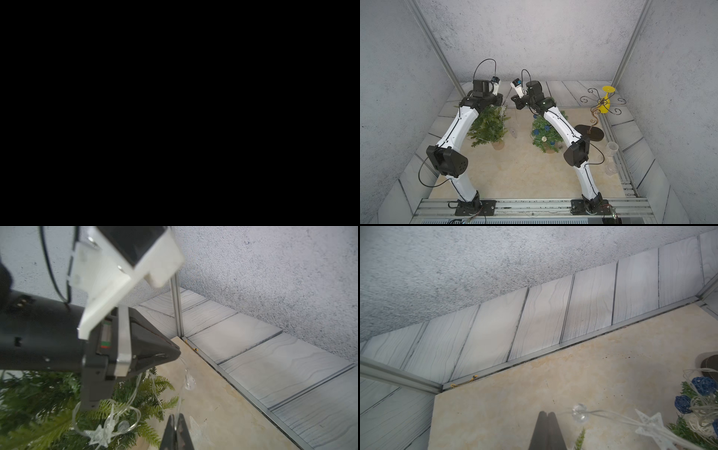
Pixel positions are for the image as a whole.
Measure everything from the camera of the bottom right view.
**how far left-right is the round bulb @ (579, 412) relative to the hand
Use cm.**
10.9 cm right

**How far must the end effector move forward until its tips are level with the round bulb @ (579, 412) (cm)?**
18.7 cm

